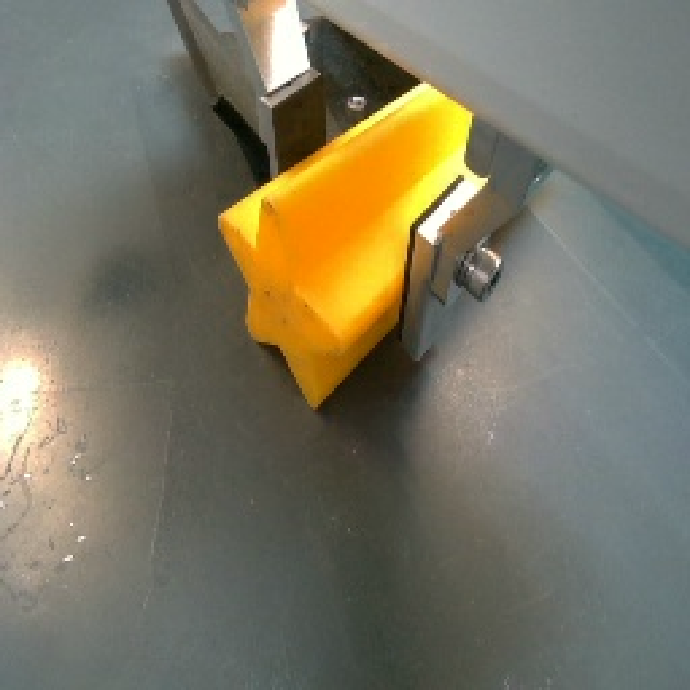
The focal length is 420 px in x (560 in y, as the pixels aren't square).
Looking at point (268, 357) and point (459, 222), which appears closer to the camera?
point (459, 222)

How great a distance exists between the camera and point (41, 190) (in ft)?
0.603

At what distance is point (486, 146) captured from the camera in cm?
9.9

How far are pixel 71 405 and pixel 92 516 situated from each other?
0.032m

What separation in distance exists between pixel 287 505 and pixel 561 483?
0.082m

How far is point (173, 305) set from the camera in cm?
15.4

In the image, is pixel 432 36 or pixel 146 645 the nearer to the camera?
pixel 432 36

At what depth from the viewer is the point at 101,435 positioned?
12.7cm

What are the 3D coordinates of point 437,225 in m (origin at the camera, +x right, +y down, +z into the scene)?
(0.023, -0.021, 0.098)

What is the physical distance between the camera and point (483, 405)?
0.139m

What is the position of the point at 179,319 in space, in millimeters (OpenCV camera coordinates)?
(-57, -7, 151)

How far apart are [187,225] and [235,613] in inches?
4.73

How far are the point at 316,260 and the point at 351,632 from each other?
71 millimetres

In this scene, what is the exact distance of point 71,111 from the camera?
216 millimetres

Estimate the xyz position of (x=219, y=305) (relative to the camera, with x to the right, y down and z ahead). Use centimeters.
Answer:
(-4.3, -1.1, 15.5)

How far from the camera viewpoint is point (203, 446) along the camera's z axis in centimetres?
12.7

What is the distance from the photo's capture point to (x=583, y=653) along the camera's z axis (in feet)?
0.340

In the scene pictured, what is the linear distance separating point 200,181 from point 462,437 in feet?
0.463

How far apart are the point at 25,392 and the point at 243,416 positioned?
71 millimetres

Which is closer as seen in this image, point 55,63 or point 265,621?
point 265,621

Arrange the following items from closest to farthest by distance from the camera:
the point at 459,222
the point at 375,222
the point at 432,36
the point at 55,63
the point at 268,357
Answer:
1. the point at 432,36
2. the point at 459,222
3. the point at 375,222
4. the point at 268,357
5. the point at 55,63

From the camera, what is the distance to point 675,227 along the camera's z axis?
0.051 m

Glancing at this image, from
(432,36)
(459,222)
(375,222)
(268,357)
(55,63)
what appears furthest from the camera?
(55,63)
